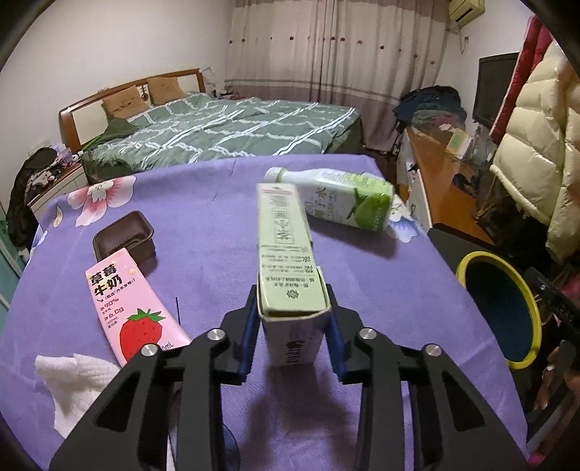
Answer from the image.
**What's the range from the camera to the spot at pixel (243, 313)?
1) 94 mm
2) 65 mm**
1

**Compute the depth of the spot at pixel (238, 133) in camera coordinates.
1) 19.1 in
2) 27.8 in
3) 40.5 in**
3

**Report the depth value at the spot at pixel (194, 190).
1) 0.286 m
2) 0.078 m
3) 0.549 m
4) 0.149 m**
1

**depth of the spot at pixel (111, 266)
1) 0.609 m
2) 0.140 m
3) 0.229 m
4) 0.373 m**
2

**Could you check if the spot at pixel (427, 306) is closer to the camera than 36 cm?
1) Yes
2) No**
1

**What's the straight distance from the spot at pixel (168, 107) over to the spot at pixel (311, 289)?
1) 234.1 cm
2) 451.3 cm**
1

